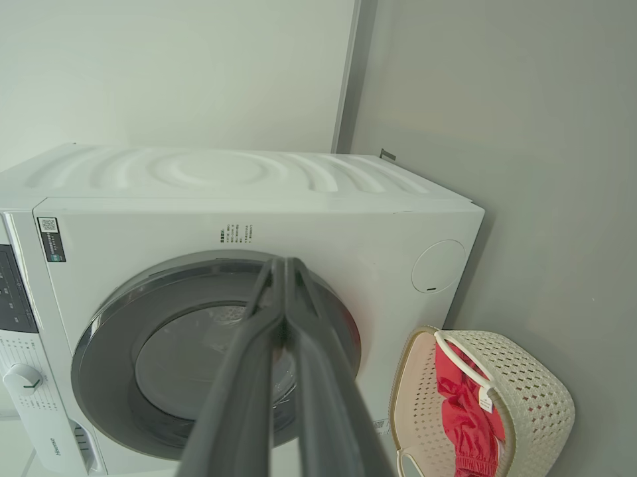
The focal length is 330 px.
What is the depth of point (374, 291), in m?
0.49
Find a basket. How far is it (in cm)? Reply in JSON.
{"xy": [538, 397], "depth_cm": 35.3}
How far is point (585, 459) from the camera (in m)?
0.35
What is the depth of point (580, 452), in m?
0.36
